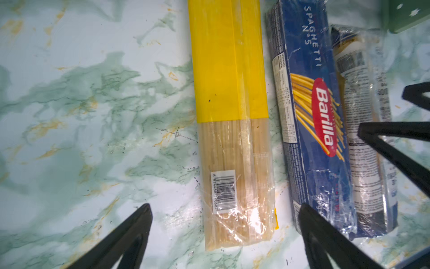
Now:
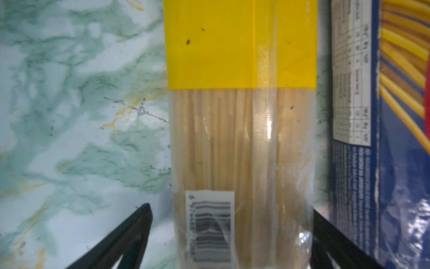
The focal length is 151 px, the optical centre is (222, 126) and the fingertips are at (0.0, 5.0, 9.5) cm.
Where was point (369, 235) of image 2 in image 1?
[304, 189]
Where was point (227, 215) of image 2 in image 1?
[232, 182]
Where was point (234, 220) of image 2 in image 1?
[236, 185]
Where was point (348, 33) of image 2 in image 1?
[281, 89]
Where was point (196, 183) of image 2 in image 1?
[215, 168]
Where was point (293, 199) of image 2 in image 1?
[263, 170]
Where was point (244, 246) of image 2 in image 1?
[241, 197]
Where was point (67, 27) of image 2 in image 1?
[136, 91]
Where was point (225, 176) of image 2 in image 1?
[230, 162]
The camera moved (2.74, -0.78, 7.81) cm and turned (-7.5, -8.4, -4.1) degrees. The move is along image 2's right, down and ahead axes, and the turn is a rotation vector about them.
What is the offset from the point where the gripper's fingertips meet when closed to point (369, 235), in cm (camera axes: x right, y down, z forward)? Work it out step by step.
In image 1: (304, 189)
Lens distortion: small
Corrected for the turn = (304, 189) rotated by (7.5, 8.4, 4.1) degrees = (326, 178)
Disparity in y = 178 - 235 = -57 px
Pixels from centre = 178 - 126 = 52 px
Depth = (focal length * move down - pixels from centre * move ahead) / disparity = (151 * (-0.78) - 52 * 7.81) / (-57) = (-117.78 - 406.12) / (-57) = -523.9 / (-57) = 9.2 cm
Right of the camera ≈ 9.0 cm
Down from the camera ≈ 6.3 cm
Offset = (right, down, depth) - fingertips = (9.0, 6.3, 9.2) - (0.0, 5.0, 9.5) = (9.0, 1.3, -0.3) cm
Is that point where the fingertips would close? no
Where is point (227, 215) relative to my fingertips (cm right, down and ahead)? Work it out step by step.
In image 1: (232, 182)
Lens distortion: small
Corrected for the turn = (232, 182) rotated by (7.5, 8.4, 4.1) degrees = (250, 163)
Disparity in y = 163 - 215 = -52 px
Pixels from centre = 163 - 126 = 37 px
Depth = (focal length * move down - pixels from centre * move ahead) / disparity = (151 * (-0.78) - 37 * 7.81) / (-52) = (-117.78 - 288.97) / (-52) = -406.75 / (-52) = 7.8 cm
Right of the camera ≈ 0.3 cm
Down from the camera ≈ 4.4 cm
Offset = (right, down, depth) - fingertips = (0.3, 4.4, 7.8) - (0.0, 5.0, 9.5) = (0.3, -0.6, -1.7) cm
Is that point where the fingertips would close? maybe
